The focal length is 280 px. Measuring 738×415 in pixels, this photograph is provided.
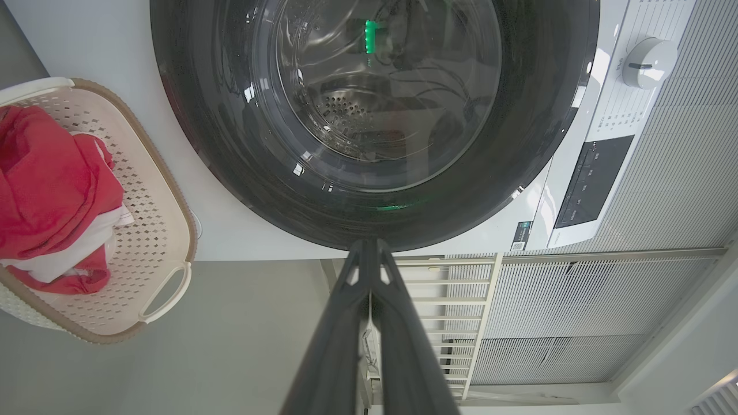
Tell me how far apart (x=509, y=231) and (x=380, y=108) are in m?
0.295

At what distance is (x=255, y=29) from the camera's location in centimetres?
34.2

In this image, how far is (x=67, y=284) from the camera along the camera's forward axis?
372 millimetres

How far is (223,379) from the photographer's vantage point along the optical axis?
73.8 centimetres

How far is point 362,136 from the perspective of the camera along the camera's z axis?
42.4 cm

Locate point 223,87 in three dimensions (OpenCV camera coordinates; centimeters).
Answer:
(-17.8, -13.8, 34.4)

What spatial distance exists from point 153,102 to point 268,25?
7.66 inches

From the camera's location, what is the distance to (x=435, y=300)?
1634 millimetres

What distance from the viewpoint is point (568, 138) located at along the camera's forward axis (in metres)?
0.382

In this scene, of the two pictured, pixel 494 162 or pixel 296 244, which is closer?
pixel 494 162

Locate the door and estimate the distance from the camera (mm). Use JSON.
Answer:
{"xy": [230, 172], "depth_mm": 393}

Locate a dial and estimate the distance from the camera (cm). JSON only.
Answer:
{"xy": [648, 60], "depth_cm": 31.5}

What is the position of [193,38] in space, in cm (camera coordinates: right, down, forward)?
(-19.8, -18.2, 31.0)

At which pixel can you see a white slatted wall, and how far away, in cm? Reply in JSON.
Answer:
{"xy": [576, 323], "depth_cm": 190.3}

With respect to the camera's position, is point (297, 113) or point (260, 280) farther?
point (260, 280)

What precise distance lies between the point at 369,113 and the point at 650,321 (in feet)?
8.493

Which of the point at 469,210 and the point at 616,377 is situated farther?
the point at 616,377

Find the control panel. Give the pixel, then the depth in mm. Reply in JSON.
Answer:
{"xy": [594, 178], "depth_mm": 426}

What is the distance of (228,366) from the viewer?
30.17 inches

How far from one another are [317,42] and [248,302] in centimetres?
81.5

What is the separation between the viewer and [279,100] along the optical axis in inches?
15.90
